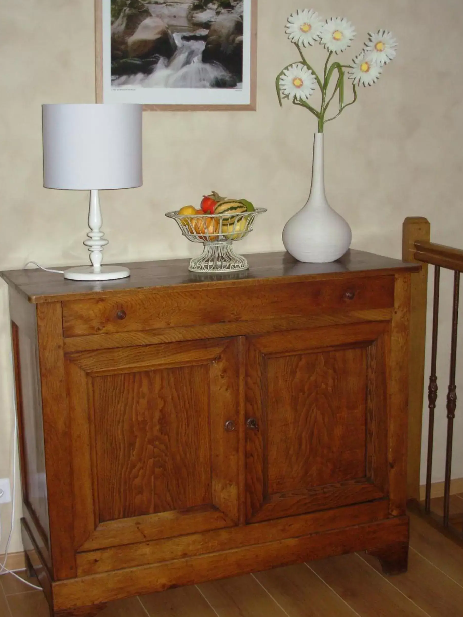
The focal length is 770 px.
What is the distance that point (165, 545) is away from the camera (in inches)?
88.7

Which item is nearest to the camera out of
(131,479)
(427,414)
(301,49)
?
(131,479)

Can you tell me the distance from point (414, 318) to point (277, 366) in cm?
87

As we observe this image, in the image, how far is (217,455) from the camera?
2.27 m

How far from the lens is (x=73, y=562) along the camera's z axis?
7.09 ft

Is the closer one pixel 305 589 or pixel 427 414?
pixel 305 589

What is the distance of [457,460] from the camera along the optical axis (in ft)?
10.5

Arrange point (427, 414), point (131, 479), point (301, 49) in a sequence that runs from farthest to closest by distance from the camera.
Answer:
point (427, 414)
point (301, 49)
point (131, 479)

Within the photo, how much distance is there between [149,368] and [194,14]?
3.77ft

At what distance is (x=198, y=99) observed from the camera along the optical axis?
2.51 meters

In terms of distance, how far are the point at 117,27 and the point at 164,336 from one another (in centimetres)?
99

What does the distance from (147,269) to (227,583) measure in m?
1.04

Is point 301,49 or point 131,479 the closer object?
point 131,479

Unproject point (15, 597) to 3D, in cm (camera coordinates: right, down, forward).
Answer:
(-68, 91, 245)

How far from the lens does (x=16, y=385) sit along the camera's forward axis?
8.10ft

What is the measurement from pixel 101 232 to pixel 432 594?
1.53 metres

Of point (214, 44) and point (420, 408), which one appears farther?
point (420, 408)

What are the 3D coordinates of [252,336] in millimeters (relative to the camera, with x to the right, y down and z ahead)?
(60, 81, 2243)

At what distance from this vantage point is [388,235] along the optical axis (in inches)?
113

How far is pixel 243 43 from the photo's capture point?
2.52 metres

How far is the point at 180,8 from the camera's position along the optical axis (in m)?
2.42

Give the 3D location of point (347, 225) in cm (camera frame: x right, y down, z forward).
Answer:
(37, -27, 247)

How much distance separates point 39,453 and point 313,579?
970 mm
